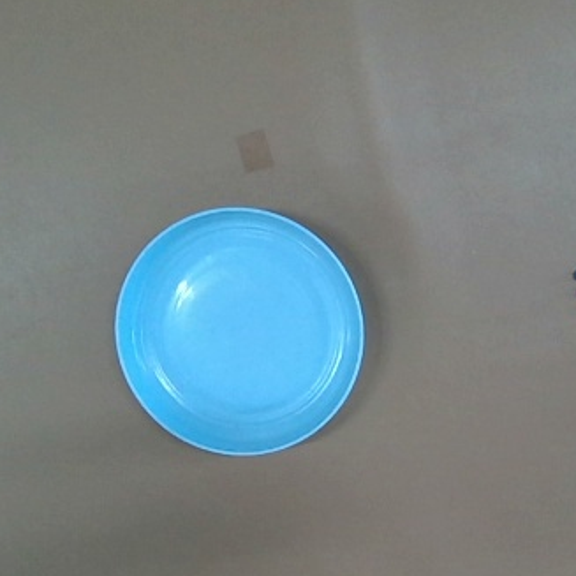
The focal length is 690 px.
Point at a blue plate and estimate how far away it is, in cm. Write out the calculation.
Pixel: (238, 312)
Opposite edges: (151, 243), (328, 419)
Apparent size = √((328 − 151)² + (419 − 243)²) = 250 px
True size ≈ 19.8 cm
Distance = focal length × true size / apparent size = 690 × 19.8 / 250 = 54.6 cm
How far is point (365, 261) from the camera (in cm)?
55.9
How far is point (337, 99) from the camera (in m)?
0.54
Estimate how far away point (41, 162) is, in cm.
54.9
